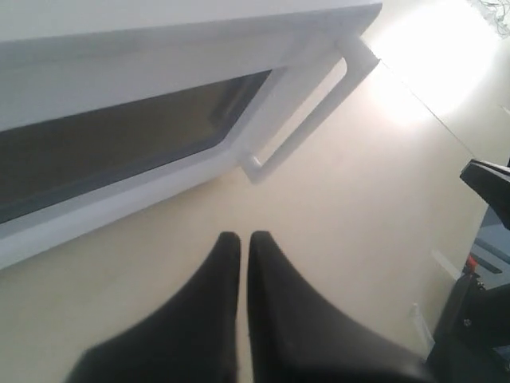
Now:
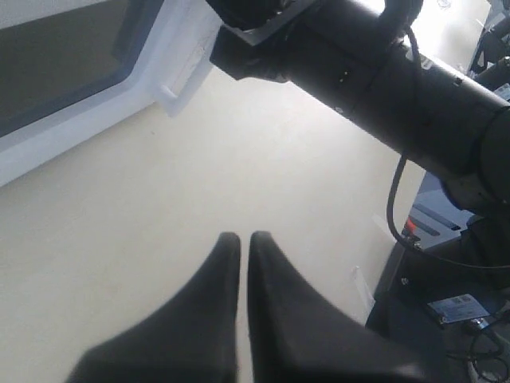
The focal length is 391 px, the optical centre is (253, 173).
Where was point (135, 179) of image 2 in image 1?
[194, 207]
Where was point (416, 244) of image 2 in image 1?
[479, 283]
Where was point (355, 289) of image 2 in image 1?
[414, 328]
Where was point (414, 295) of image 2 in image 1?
[478, 338]
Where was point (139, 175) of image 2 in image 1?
[198, 203]
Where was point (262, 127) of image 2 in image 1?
[316, 157]
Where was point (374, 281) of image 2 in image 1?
[434, 321]
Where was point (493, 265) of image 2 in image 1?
out of view
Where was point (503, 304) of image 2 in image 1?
out of view
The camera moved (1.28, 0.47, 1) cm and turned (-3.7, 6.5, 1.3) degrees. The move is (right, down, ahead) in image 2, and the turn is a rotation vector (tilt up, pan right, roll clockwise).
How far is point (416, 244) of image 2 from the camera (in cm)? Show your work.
Match in image 1: (479, 283)
Lens distortion: small
Corrected for the turn = (479, 283) rotated by (3.7, -6.5, -1.3) degrees = (422, 247)
Disparity in x = 422 - 416 = 6 px, too small to triangulate
Depth by eye: about 57.4 cm
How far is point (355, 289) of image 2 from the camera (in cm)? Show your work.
Match in image 1: (414, 328)
Lens distortion: small
Corrected for the turn = (414, 328) rotated by (3.7, -6.5, -1.3) degrees = (364, 291)
Disparity in x = 364 - 355 = 9 px, too small to triangulate
Depth by eye: about 50.3 cm
